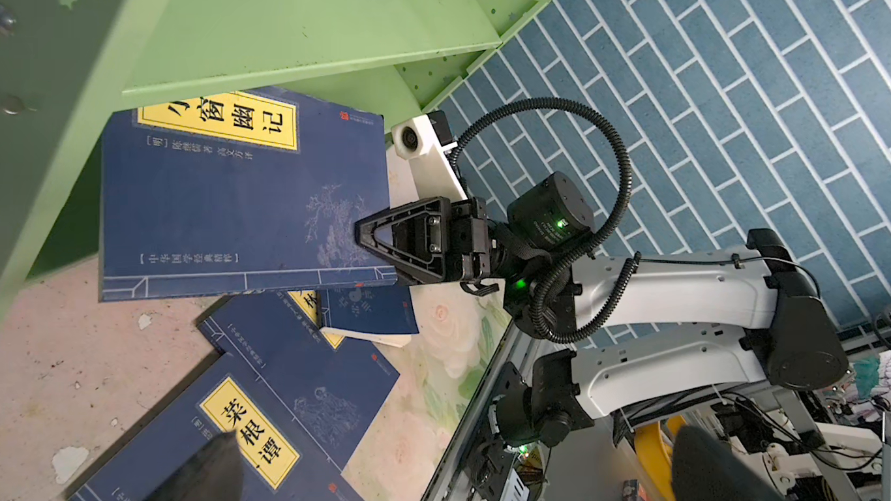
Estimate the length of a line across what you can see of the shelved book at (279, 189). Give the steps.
True span ≈ 17.8 cm
Endpoints: (102, 199), (387, 183)
Span in the image = √((387 − 102)² + (199 − 183)²) = 285 px
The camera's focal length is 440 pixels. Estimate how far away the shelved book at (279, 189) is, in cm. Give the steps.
Distance = focal length × true span / span in the image = 440 × 17.8 / 285 = 27.5 cm
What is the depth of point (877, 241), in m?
0.652
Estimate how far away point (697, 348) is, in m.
0.455
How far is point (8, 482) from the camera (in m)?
0.272
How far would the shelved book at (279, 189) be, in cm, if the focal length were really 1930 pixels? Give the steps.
Distance = focal length × true span / span in the image = 1930 × 17.8 / 285 = 120.5 cm
